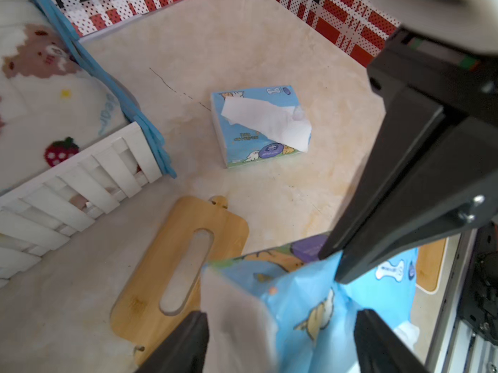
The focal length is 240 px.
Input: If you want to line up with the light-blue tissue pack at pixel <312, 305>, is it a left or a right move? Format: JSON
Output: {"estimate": "right"}
